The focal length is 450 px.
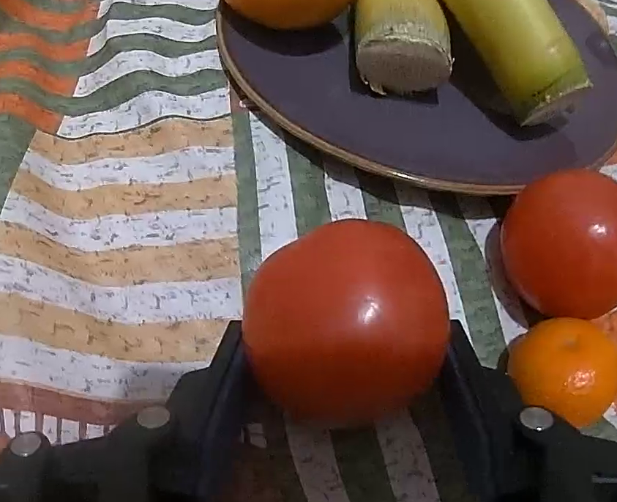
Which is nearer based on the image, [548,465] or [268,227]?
[548,465]

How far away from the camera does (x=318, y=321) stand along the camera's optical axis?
0.090 m

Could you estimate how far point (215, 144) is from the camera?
0.152 m

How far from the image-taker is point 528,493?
6.0cm

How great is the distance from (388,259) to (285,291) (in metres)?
0.023

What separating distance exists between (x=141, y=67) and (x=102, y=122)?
0.027 m

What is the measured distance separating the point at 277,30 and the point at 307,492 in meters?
0.167

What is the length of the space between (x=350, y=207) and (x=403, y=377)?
6.8 cm

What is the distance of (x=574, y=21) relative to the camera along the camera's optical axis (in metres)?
0.186

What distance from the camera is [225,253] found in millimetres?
134

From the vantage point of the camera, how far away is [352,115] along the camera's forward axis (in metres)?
0.158

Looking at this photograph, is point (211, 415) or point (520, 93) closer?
point (211, 415)

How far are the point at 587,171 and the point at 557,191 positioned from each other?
0.016 meters

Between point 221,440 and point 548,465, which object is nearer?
point 548,465

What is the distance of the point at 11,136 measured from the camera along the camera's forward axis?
0.137 metres

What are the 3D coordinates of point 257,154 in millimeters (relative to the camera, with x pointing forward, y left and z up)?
(149, 18, 32)

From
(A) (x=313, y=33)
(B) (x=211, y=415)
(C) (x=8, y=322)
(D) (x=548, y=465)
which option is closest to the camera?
(D) (x=548, y=465)

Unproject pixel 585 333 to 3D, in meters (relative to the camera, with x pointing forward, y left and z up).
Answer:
(0.106, -0.076, -0.024)

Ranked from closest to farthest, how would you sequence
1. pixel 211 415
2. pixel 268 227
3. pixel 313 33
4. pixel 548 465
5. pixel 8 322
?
pixel 548 465 < pixel 211 415 < pixel 8 322 < pixel 268 227 < pixel 313 33

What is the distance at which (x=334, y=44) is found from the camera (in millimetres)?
176

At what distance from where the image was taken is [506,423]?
7.4 cm

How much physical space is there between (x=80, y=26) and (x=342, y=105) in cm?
14.1

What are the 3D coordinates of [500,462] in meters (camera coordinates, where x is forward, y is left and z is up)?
(0.066, -0.032, -0.037)
